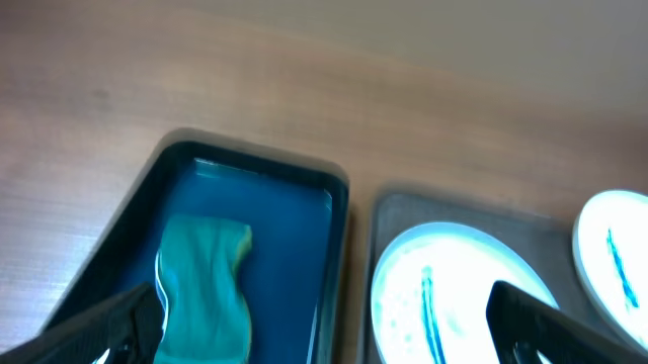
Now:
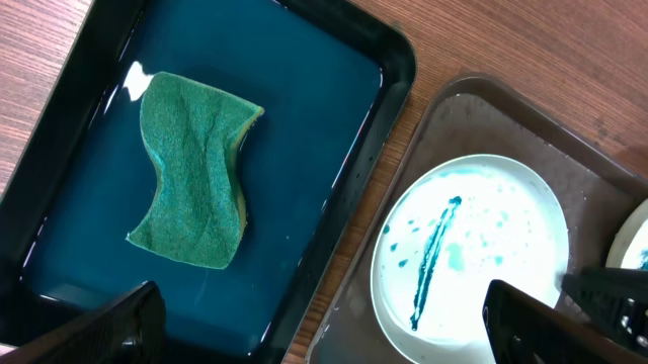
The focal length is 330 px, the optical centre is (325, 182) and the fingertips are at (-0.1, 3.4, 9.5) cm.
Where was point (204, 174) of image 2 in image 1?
[212, 280]
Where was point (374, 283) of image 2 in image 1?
[389, 363]
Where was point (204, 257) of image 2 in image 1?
[221, 351]
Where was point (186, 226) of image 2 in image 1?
[201, 326]
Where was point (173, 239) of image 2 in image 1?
[190, 340]
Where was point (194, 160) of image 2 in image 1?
[203, 271]
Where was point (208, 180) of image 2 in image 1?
[215, 285]
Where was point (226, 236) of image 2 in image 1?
[237, 328]
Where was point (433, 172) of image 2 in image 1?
[395, 246]
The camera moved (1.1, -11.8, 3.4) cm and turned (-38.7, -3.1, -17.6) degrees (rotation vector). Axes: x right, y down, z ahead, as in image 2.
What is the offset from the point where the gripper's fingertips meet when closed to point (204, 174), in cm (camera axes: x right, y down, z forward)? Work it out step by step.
In image 1: (212, 280)
Lens distortion: small
With the camera's turn undone = (212, 280) rotated by (38.7, 3.1, 17.6) degrees = (236, 12)
Shift in y = 12 - 174 = -162 px
Pixels from centre = 12 - 182 = -170 px
Depth = (focal length · move down - pixels from centre · move ahead) / shift = (330 · (-11.8) - (-170) · 3.4) / (-162) = (-3894 - (-578)) / (-162) = -3316 / (-162) = 20.5 cm
Right of the camera = (x - centre x) · depth / focal length = (204 - 325) · 20.5 / 330 = -7.5 cm
Down from the camera = (y - centre y) · depth / focal length = (174 - 182) · 20.5 / 330 = -0.5 cm
From the fingertips = (right, down, depth) - fingertips = (-7.5, -0.5, 20.5) - (-0.1, 3.4, 9.5) = (-7.4, -3.9, 11.0) cm
Would closing now pinch that exact spot? no
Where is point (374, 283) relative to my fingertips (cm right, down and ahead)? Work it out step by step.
In image 1: (389, 363)
Lens distortion: small
With the camera's turn undone = (389, 363) rotated by (38.7, 3.1, 17.6) degrees = (380, 140)
Shift in y = 140 - 283 = -143 px
Pixels from centre = 140 - 182 = -42 px
Depth = (focal length · move down - pixels from centre · move ahead) / shift = (330 · (-11.8) - (-42) · 3.4) / (-143) = (-3894 - (-142.8)) / (-143) = -3751.2 / (-143) = 26.2 cm
Right of the camera = (x - centre x) · depth / focal length = (374 - 325) · 26.2 / 330 = 3.9 cm
Down from the camera = (y - centre y) · depth / focal length = (283 - 182) · 26.2 / 330 = 8.0 cm
From the fingertips = (right, down, depth) - fingertips = (3.9, 8.0, 26.2) - (-0.1, 3.4, 9.5) = (4.0, 4.6, 16.7) cm
Would closing now pinch that exact spot? no
